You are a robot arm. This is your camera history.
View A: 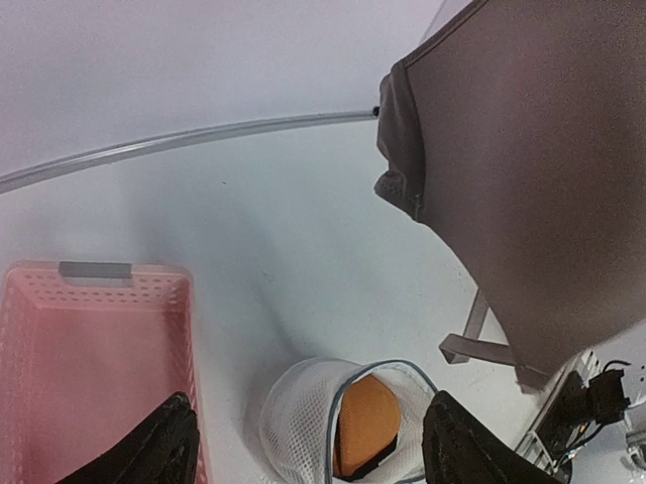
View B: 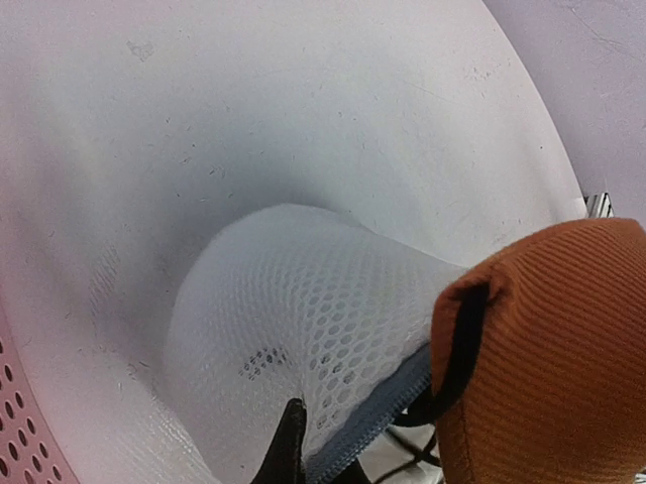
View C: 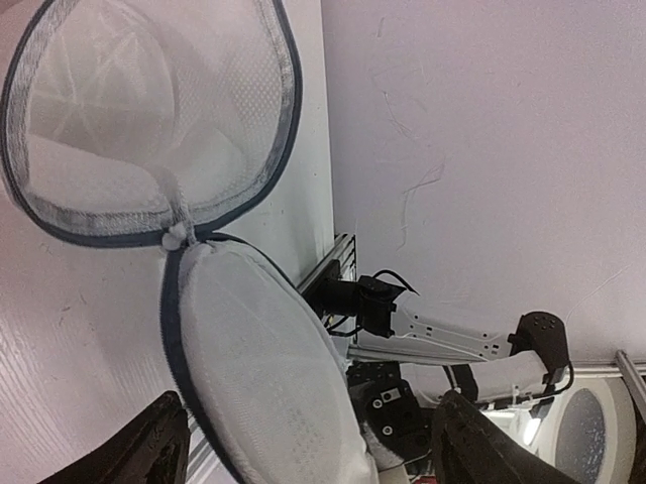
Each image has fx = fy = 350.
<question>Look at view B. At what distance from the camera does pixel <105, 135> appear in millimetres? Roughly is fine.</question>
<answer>Maybe 172mm.</answer>
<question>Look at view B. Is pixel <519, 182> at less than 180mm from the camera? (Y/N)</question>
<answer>N</answer>
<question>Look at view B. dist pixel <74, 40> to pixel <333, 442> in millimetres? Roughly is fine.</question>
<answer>roughly 259mm</answer>
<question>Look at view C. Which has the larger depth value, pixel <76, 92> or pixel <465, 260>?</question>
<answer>Pixel <465, 260> is farther.</answer>
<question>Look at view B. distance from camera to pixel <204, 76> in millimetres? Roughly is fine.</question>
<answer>Around 203mm.</answer>
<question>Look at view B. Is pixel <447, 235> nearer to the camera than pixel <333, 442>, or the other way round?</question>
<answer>Closer: pixel <333, 442></answer>
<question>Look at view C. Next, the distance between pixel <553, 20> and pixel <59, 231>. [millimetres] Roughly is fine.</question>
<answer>That's roughly 822mm.</answer>
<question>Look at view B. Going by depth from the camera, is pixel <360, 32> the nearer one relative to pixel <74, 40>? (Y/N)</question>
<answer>N</answer>
